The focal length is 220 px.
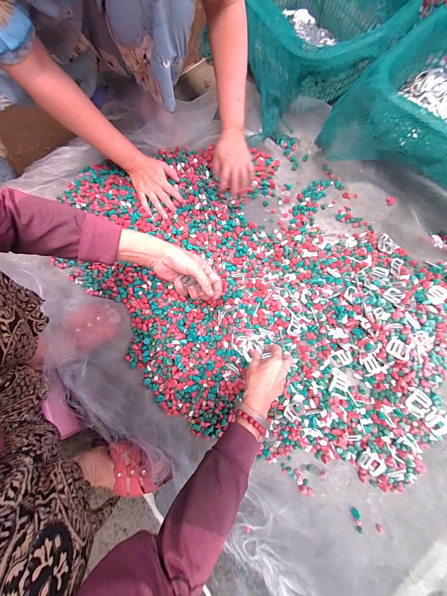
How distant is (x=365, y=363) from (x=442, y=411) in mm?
171

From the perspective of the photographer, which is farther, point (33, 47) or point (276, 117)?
point (276, 117)

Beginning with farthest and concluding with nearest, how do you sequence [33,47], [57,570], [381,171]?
[381,171] > [33,47] > [57,570]

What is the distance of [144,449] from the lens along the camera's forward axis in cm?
41.7

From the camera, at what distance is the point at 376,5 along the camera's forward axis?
60.7 cm

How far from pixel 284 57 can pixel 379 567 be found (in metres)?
1.07

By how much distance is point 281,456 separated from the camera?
0.45 metres

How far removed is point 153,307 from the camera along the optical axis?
51.0cm

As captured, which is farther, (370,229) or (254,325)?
(370,229)

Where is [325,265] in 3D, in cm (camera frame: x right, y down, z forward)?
(24.2, -7.7, 52.3)

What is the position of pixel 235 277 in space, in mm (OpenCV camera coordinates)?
(29, -49, 523)

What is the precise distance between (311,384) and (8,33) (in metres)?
0.77

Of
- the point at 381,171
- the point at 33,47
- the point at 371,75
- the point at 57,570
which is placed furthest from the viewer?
the point at 381,171

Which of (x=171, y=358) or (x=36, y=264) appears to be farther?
(x=36, y=264)

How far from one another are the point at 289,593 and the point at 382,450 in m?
0.28

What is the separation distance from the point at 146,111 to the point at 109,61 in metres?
0.10

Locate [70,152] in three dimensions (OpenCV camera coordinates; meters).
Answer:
(-0.410, -0.392, 0.592)

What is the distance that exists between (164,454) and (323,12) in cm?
132.7

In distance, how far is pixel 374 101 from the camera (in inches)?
18.61

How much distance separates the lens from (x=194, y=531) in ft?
0.78

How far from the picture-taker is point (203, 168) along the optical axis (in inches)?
23.10

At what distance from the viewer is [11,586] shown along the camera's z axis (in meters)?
0.14

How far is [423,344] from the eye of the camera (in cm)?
45.1
